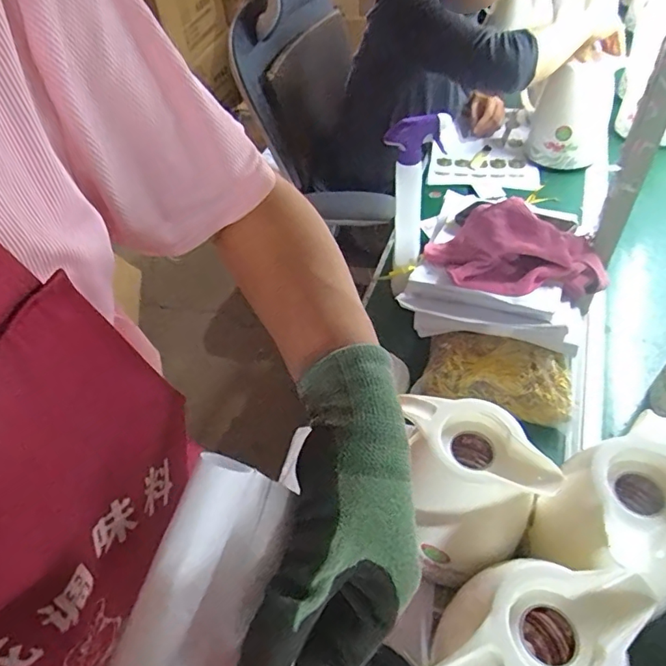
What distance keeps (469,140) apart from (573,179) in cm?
27.7

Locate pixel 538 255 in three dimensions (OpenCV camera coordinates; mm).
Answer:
(266, -100, 660)

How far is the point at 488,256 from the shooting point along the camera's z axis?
681mm

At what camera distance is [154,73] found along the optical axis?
0.27 meters

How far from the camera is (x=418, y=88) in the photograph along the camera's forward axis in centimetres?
107.5

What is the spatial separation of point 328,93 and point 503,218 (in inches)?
32.00

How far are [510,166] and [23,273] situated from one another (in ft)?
3.53

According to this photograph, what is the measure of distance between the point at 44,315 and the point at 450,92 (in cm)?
111.6

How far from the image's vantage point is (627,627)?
361mm

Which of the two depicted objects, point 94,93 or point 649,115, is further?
point 649,115

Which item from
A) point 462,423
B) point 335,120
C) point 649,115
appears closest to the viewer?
point 462,423

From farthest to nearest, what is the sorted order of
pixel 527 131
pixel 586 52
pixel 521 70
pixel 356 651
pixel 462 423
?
pixel 527 131 > pixel 586 52 > pixel 521 70 > pixel 462 423 > pixel 356 651

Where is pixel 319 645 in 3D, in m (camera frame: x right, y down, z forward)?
(-0.007, 0.149, 0.243)

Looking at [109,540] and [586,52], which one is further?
[586,52]

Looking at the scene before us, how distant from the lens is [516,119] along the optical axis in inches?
46.06

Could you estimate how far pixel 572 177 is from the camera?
103.6 cm

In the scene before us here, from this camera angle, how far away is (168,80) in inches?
10.89

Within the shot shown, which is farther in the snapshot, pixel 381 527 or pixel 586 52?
pixel 586 52

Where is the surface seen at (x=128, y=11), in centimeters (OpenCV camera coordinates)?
(-10.0, -15.8, 25.1)

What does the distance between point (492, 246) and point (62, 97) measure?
1.829 feet

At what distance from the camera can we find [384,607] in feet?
0.79

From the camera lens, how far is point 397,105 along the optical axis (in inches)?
45.32

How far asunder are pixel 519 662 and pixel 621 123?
1.19m
